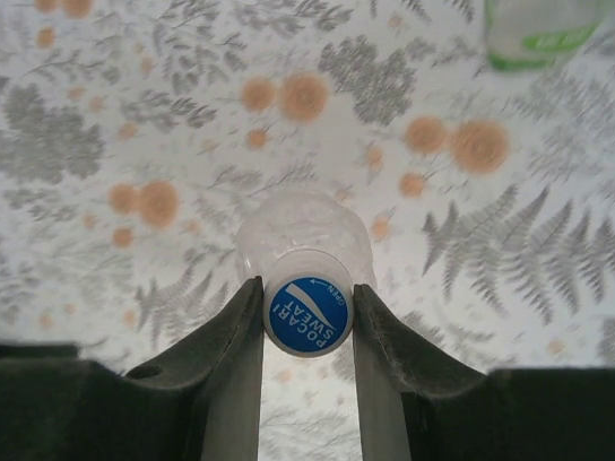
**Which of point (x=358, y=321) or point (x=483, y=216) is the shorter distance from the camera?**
Point (x=358, y=321).

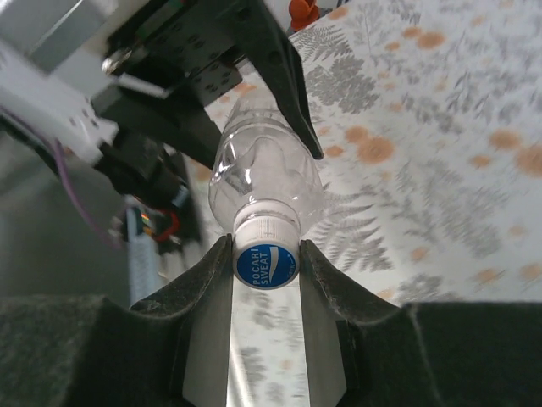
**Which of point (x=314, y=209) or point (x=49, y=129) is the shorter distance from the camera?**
Point (x=314, y=209).

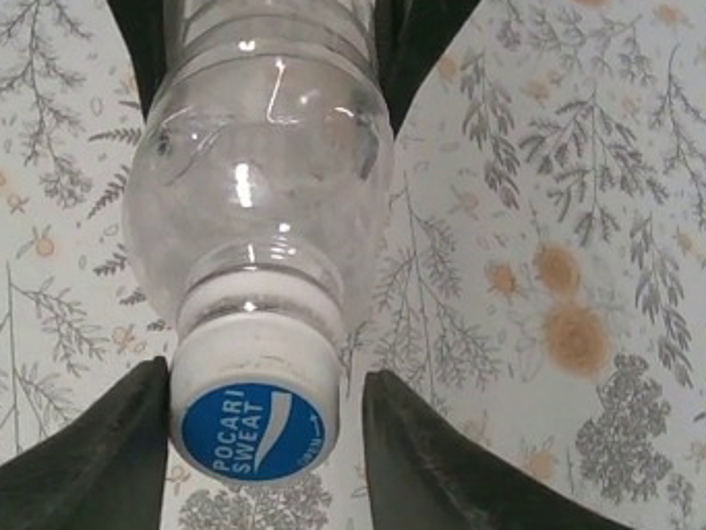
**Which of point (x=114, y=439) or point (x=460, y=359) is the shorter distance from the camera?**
Point (x=114, y=439).

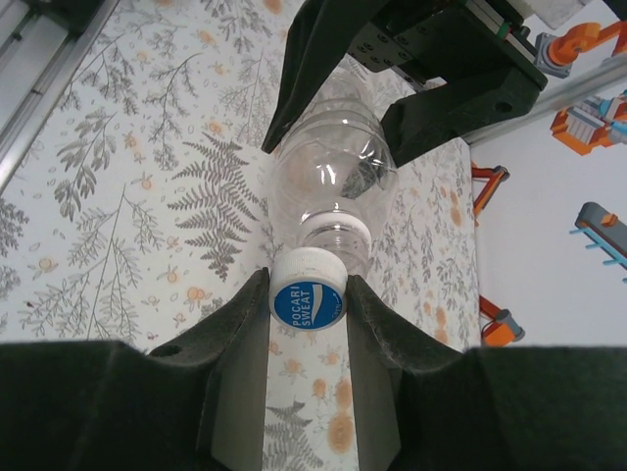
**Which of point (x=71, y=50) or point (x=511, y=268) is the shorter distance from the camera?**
Point (x=71, y=50).

